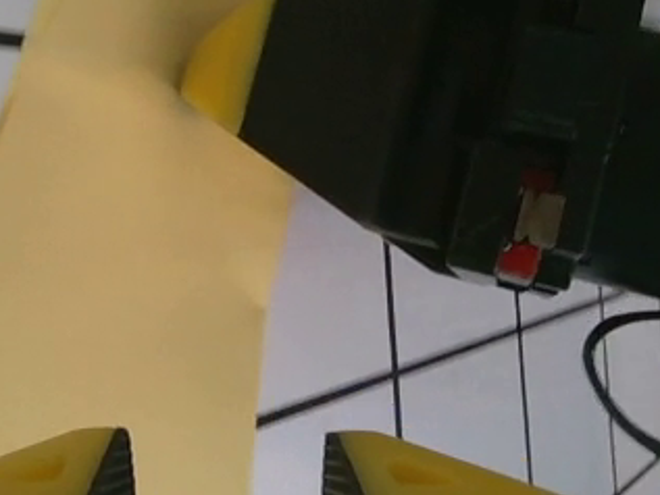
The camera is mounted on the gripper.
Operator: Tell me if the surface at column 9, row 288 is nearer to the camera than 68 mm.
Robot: No.
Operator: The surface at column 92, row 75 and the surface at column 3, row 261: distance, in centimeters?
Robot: Straight line: 5.0 cm.
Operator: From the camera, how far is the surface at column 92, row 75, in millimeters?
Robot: I'd estimate 188 mm.
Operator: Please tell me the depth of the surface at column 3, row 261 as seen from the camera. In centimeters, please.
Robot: Estimated at 16.9 cm.
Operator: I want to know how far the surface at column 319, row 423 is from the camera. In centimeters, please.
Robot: About 25.7 cm from the camera.
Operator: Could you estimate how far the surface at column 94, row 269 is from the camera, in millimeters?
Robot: The depth is 189 mm.
